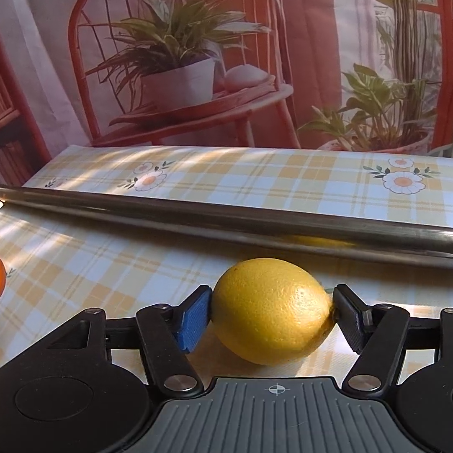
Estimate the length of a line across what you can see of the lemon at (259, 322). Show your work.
Physical span ~ 4.6 cm
Opposite edges: (233, 353), (305, 271)
Span in the image = sqrt((305 - 233)**2 + (353 - 271)**2) = 109 px
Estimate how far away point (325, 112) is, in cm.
66.0
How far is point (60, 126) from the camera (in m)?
0.50
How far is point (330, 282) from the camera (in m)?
0.19
